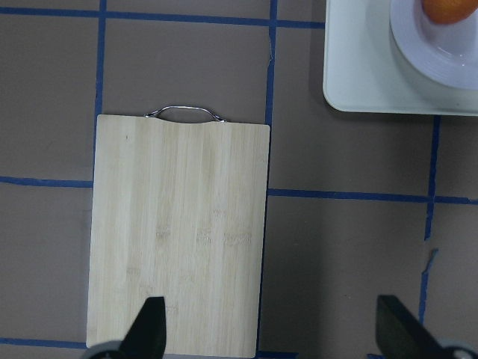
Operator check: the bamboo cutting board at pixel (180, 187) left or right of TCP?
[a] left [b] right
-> a
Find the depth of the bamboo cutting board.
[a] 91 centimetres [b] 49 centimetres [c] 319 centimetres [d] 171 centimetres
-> b
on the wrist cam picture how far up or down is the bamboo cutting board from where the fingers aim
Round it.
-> Up by 1 centimetre.
